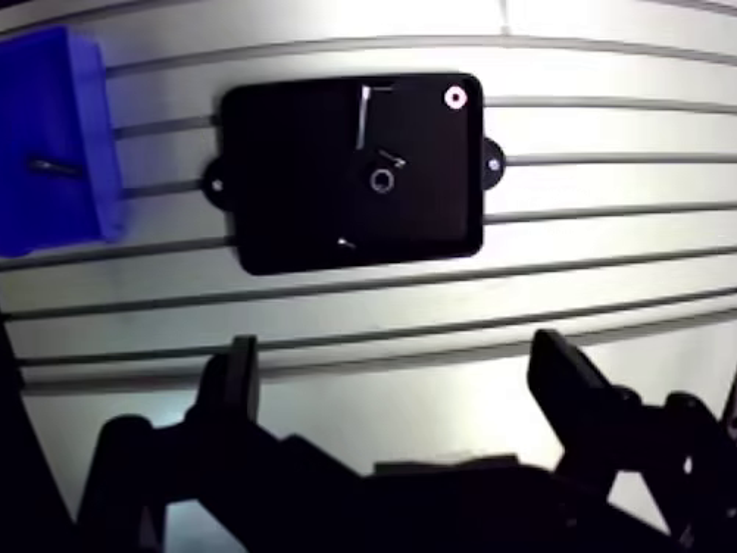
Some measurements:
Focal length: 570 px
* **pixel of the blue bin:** [96, 131]
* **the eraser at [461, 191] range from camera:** not visible
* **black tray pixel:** [294, 221]
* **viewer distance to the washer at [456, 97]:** 428 mm
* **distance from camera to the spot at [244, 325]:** 483 mm
